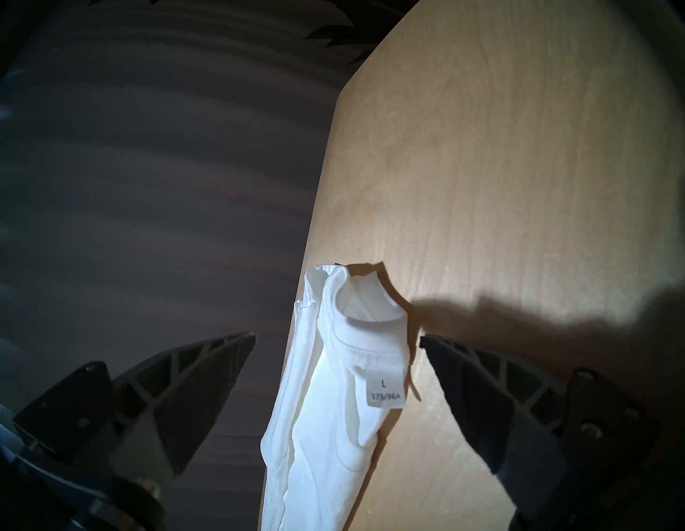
The width across the size tag works out to 21 mm.
The depth at the cloth at (350,329) is 148 mm.
The range from the camera to the size tag is 141 mm.
